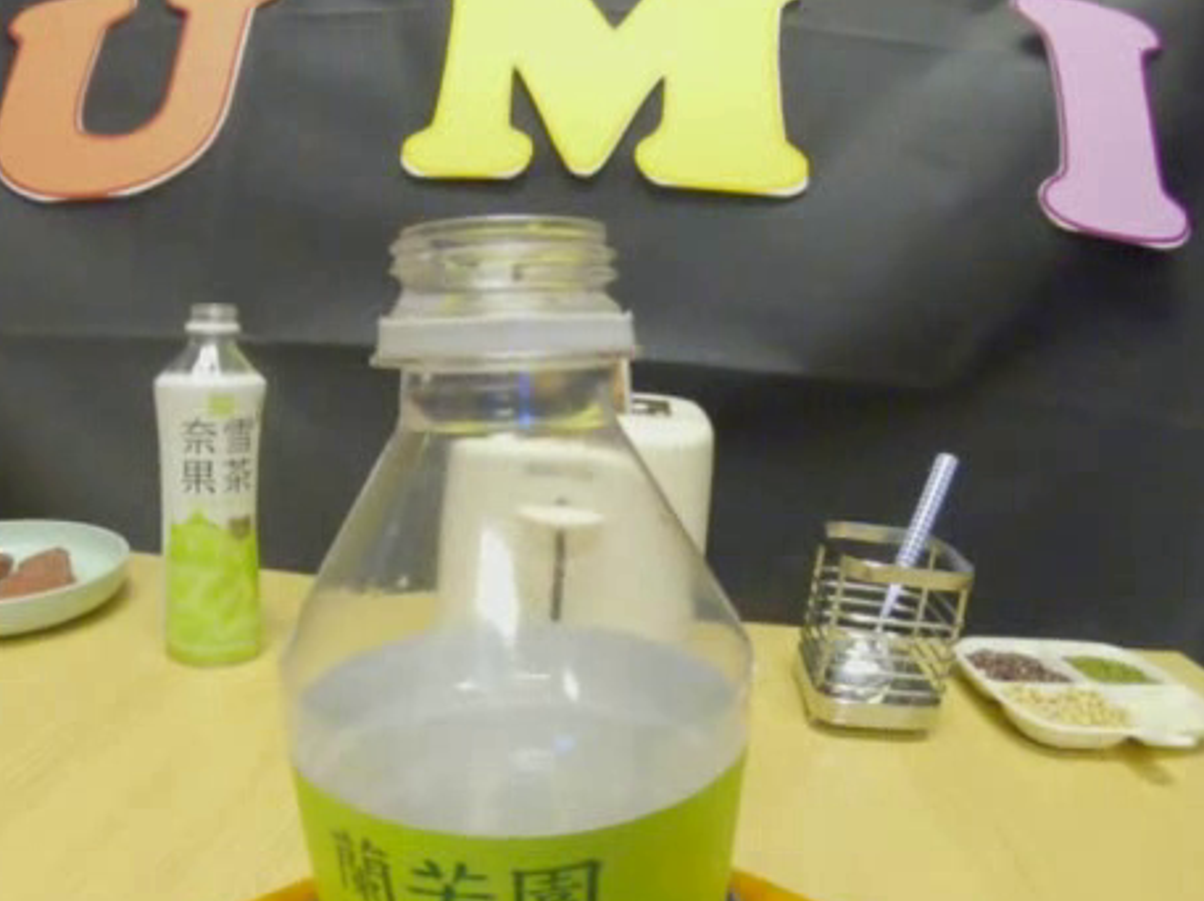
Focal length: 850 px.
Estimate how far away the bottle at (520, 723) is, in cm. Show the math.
True size: about 5.7 cm
Endpoints: (288, 723), (744, 723)
Size in pixels = 744 - 288 = 456 px
Distance from the camera = focal length * true size / size in pixels = 850 * 5.7 / 456 = 10.6 cm
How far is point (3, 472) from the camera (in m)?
0.71
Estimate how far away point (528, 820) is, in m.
0.09
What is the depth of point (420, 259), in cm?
10.5
